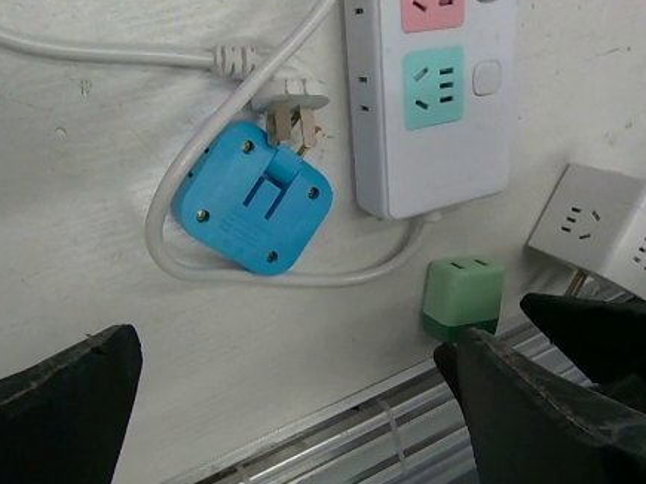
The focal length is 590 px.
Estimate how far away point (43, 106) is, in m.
0.226
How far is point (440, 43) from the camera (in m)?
0.261
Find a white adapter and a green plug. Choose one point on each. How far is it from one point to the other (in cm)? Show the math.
White adapter: at (611, 224), depth ≈ 32.8 cm
Green plug: at (465, 285), depth ≈ 32.8 cm
Gap across the image ≈ 9.0 cm
Depth gap = 32.8 − 32.8 = 0.0 cm
Distance = √(gap across the image² + depth gap²) = √(9.0² + 0.0²) = 9.0 cm
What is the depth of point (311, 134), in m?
0.257
